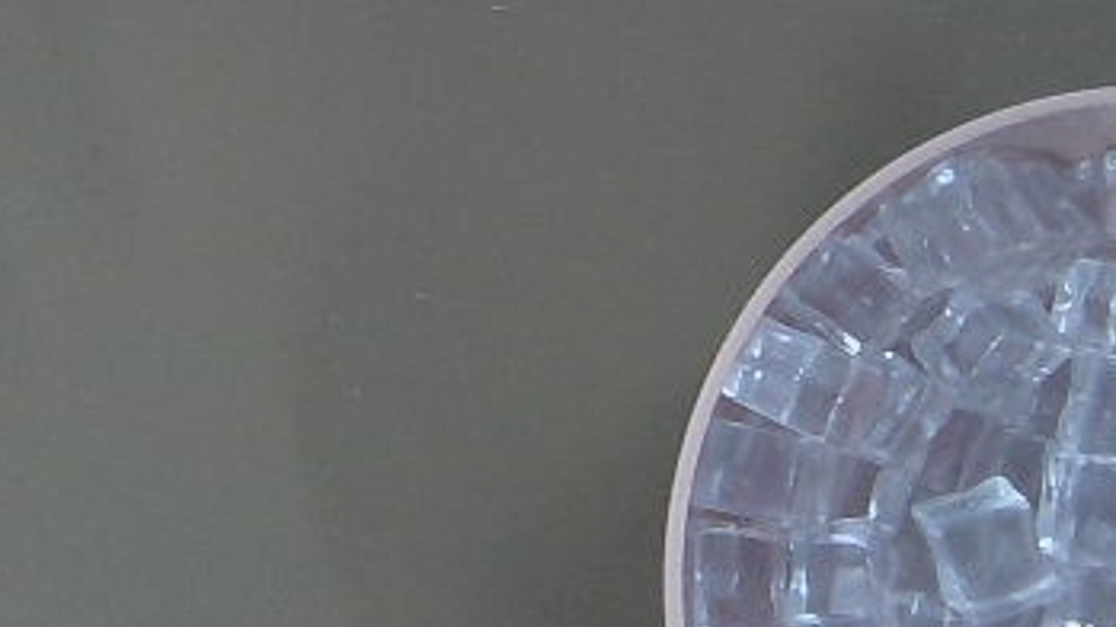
**Question:** Would pulling the ice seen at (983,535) to the left bring it closer to the centre of the photo?
A. yes
B. no
**Answer:** A. yes

**Question:** If one arm comes in from the left edge of the photo and another from the right, which arm is farther from the ice, right or left?
A. right
B. left
**Answer:** B. left

